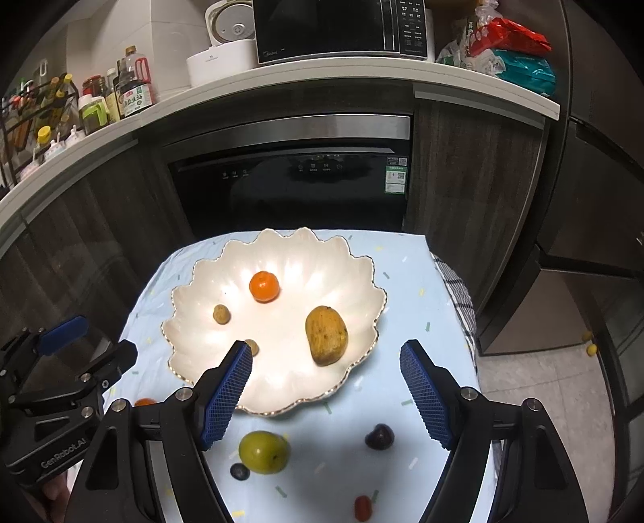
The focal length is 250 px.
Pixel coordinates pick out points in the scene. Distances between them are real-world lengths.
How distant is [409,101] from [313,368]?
0.473 m

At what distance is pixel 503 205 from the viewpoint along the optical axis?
1.513 ft

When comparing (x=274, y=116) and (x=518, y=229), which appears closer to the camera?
(x=274, y=116)

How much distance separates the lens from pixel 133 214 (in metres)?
0.456

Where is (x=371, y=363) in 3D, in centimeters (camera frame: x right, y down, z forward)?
(5.5, 10.4, 28.5)

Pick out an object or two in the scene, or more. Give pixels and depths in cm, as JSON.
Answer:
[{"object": "green apple", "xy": [264, 451], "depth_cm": 18.2}]

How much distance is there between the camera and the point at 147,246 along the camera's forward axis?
1.709 feet

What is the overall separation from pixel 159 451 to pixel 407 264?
0.463 meters

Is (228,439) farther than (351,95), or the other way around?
(351,95)

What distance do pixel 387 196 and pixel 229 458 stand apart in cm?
54.2

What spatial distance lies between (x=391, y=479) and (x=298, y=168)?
21.63 inches

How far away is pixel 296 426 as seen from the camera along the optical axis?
237 millimetres

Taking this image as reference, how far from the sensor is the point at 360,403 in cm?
25.0

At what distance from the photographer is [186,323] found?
11.79 inches

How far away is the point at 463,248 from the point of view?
0.571 m

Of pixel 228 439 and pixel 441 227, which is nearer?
pixel 228 439

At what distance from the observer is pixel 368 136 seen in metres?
0.421

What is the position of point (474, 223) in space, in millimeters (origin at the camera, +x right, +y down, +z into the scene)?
(360, -131, 514)
